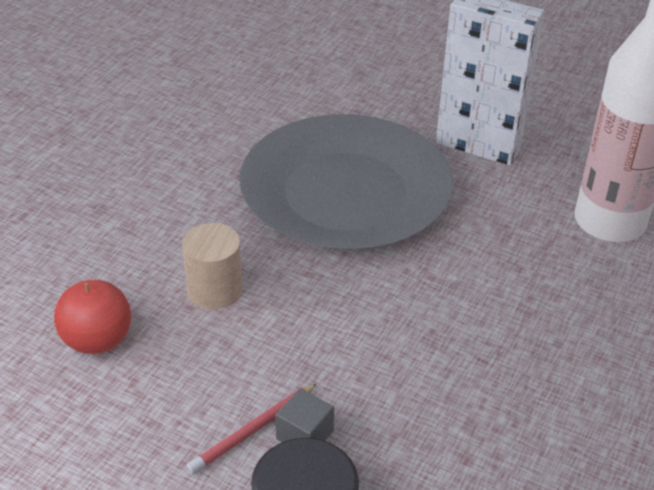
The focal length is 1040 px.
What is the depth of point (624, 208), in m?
1.041
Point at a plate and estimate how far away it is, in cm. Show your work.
Position in the image: (346, 181)
Endpoints: (239, 181), (452, 181)
Size in the image = 452 - 239 = 213 px
Physical size ≈ 22.7 cm
Distance = focal length * physical size / size in the image = 1040 * 22.7 / 213 = 110.8 cm
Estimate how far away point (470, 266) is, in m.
1.042
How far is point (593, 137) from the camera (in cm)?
103.0
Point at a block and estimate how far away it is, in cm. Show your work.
Position in the image: (304, 417)
Endpoints: (275, 415), (333, 415)
Size in the image = 333 - 275 = 58 px
Physical size ≈ 4.9 cm
Distance = focal length * physical size / size in the image = 1040 * 4.9 / 58 = 87.9 cm
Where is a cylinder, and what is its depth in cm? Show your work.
Position in the image: (212, 265)
Endpoints: (209, 223), (216, 308)
Size in the image = sqrt((216 - 209)^2 + (308 - 223)^2) = 85 px
Physical size ≈ 8.2 cm
Distance = focal length * physical size / size in the image = 1040 * 8.2 / 85 = 100.3 cm
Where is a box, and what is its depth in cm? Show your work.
Position in the image: (488, 77)
Endpoints: (443, 71), (530, 86)
Size in the image = sqrt((530 - 443)^2 + (86 - 71)^2) = 88 px
Physical size ≈ 9.5 cm
Distance = focal length * physical size / size in the image = 1040 * 9.5 / 88 = 112.3 cm
